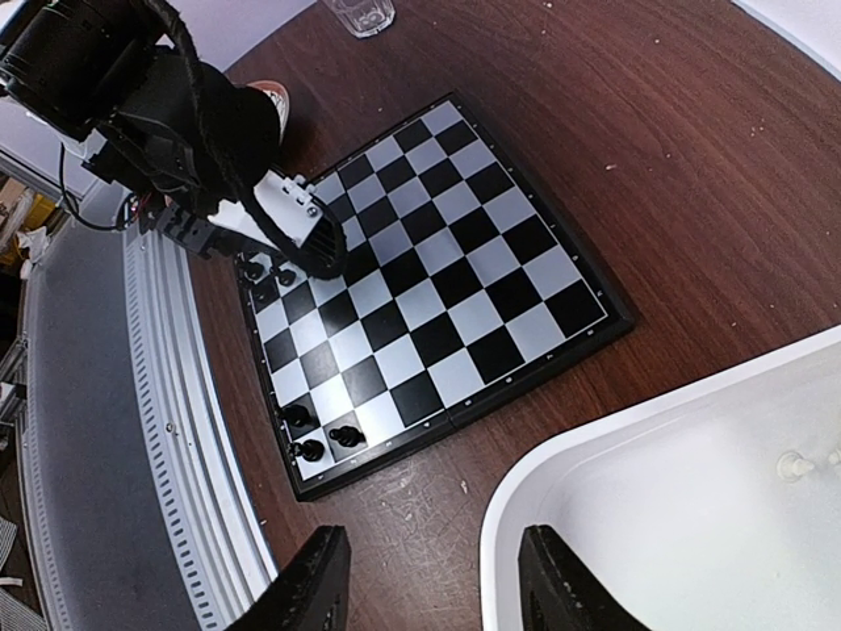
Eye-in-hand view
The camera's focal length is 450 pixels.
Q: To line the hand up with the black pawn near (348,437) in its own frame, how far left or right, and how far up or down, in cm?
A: left: 6.0 centimetres, down: 12.5 centimetres
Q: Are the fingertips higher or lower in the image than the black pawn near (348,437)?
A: lower
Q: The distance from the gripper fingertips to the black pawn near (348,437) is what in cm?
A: approx. 23.6 centimetres
